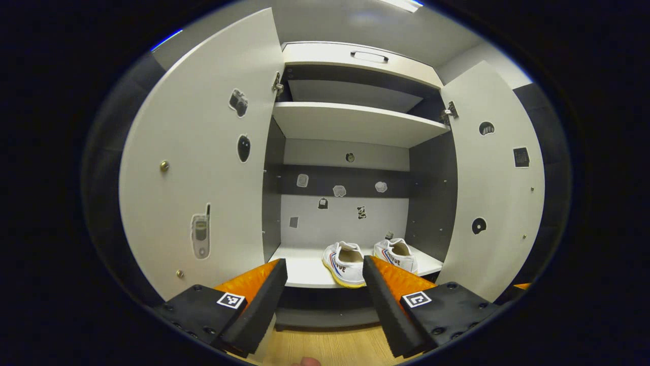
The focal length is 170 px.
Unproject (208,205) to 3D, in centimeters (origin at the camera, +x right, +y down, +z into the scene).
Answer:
(-11.3, 2.2, 13.0)

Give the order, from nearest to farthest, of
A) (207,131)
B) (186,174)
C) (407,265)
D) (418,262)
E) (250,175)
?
(186,174) → (207,131) → (250,175) → (407,265) → (418,262)

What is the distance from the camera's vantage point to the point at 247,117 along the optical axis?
0.197 metres

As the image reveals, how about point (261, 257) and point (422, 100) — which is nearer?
point (261, 257)

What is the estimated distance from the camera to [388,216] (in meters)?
0.592

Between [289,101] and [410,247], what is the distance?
0.758 meters

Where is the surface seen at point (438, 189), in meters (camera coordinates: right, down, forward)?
(0.352, 0.014, 0.413)

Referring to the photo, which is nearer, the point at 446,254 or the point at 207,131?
the point at 207,131

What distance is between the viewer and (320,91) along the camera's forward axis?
0.486 metres

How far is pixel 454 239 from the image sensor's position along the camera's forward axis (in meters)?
0.304

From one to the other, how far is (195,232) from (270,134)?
0.337 metres

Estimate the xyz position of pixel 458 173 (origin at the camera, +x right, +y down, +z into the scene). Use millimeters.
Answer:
(351, -36, 316)

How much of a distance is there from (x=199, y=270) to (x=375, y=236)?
601 mm

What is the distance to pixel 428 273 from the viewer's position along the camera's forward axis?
0.315m

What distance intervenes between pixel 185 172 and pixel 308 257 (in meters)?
0.458

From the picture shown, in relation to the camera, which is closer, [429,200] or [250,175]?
[250,175]

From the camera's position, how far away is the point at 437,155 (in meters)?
0.410

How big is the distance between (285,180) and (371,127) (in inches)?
13.89

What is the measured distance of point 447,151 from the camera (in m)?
0.363

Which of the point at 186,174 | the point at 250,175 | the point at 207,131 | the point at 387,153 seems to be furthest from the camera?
the point at 387,153

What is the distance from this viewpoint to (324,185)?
57.8cm

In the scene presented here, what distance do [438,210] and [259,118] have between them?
1.757 ft

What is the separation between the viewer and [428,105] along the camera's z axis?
40.6 centimetres
